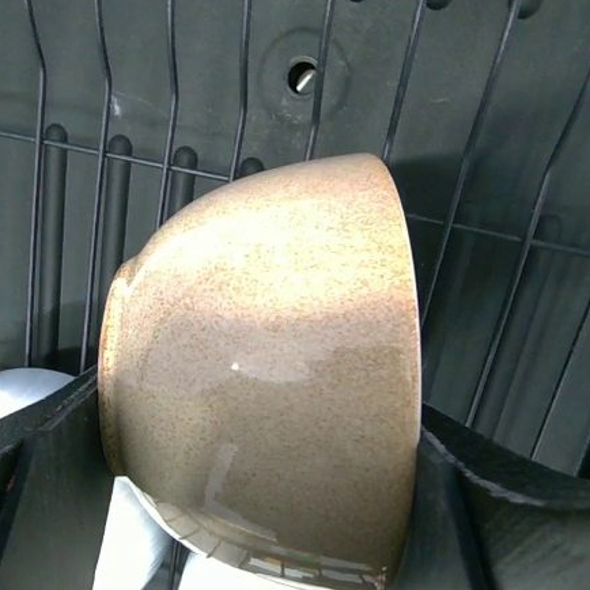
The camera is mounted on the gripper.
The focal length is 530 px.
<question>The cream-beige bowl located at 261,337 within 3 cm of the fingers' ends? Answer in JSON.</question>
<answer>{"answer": false}</answer>
